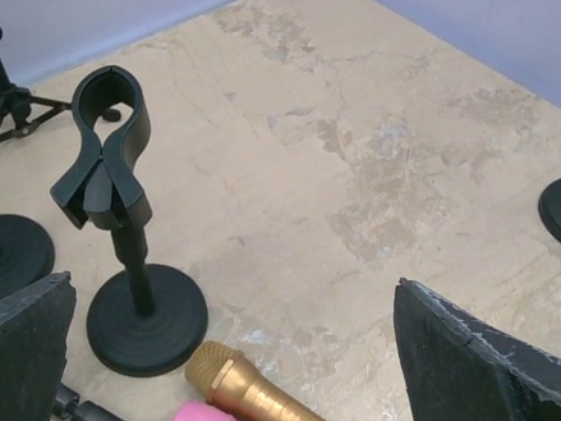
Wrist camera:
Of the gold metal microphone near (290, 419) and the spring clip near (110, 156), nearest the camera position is the spring clip.
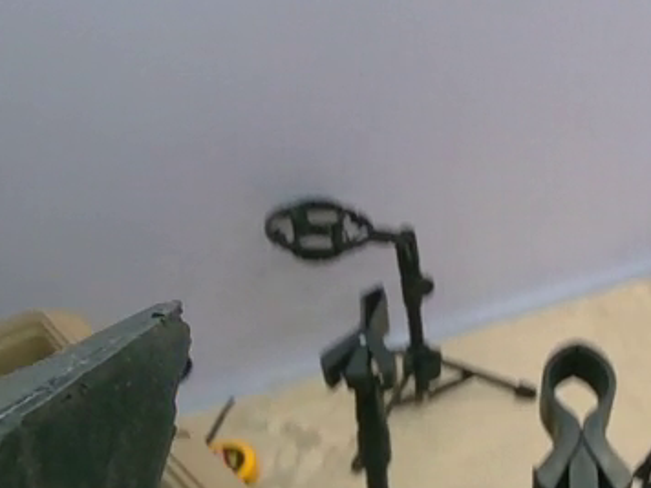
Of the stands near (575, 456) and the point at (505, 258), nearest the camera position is the stands near (575, 456).
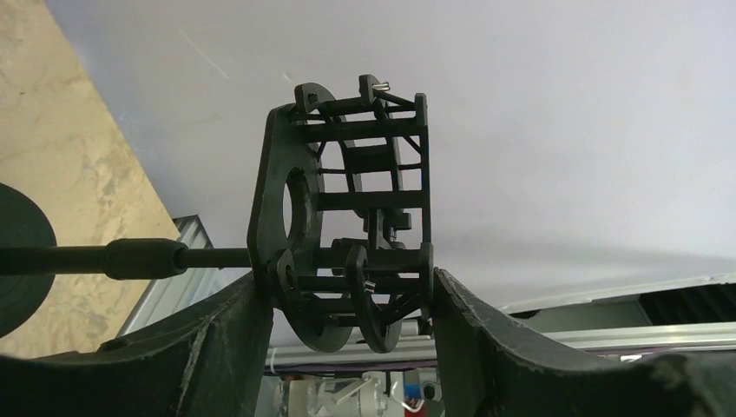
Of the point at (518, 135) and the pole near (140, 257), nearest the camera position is the pole near (140, 257).
